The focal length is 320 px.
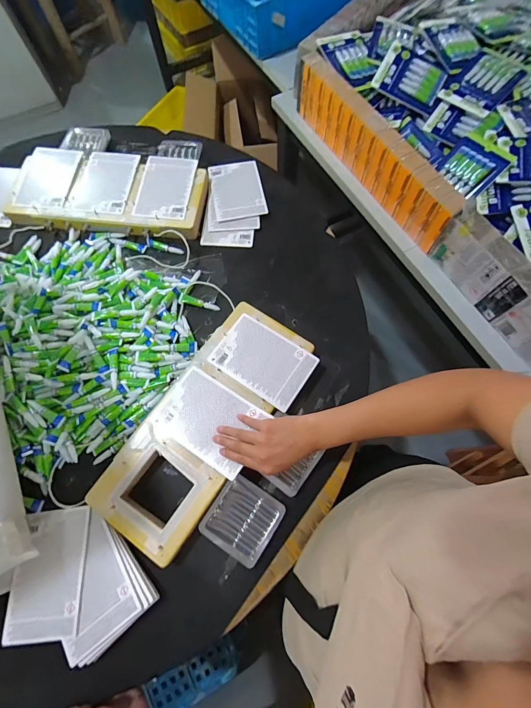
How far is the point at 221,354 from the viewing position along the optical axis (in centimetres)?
58.2

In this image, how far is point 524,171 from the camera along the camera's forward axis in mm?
602

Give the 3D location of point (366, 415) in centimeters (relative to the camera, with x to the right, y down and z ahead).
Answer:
(13.7, 8.3, 43.7)

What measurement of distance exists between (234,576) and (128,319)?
47.7 centimetres

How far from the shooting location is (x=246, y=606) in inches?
19.74

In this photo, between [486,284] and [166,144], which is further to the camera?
[166,144]

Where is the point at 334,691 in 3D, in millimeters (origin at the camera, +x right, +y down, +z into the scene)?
(51, 247, 236)

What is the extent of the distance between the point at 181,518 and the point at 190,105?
152.8cm

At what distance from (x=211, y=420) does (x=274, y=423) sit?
4.72 inches

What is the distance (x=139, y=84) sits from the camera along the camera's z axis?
2014mm

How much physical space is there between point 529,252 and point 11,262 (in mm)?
1023

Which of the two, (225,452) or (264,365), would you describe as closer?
(225,452)

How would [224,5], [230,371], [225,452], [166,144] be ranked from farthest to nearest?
[224,5], [166,144], [230,371], [225,452]

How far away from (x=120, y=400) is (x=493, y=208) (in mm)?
802

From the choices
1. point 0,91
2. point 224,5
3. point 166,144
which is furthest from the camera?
point 0,91

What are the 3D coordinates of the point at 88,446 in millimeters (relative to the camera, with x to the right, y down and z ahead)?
(-305, 160, 556)

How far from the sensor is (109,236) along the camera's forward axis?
2.305ft

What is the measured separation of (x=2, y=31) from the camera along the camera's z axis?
1.618 m

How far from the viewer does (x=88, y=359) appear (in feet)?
1.933

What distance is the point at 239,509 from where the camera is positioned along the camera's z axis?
521 millimetres

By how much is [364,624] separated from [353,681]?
0.034 m

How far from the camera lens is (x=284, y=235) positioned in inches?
28.20

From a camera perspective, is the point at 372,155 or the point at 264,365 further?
the point at 372,155
